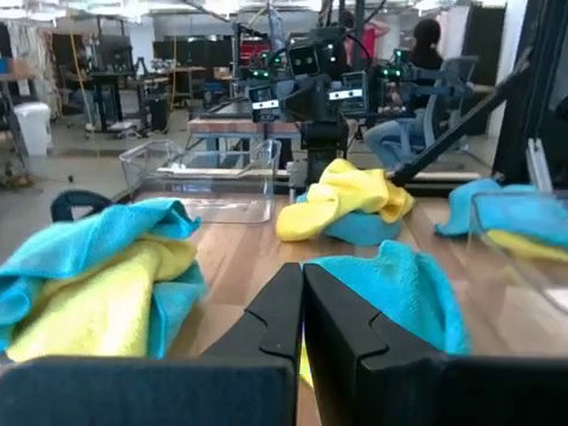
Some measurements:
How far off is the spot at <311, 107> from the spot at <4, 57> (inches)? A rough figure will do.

184in

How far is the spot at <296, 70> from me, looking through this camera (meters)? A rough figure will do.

The spot at <296, 70> sits about 0.57m away.

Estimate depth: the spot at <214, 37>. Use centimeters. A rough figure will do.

Roughly 443cm from the viewpoint.

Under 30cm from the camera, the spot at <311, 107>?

No.

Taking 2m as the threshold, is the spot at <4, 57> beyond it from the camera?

Yes.

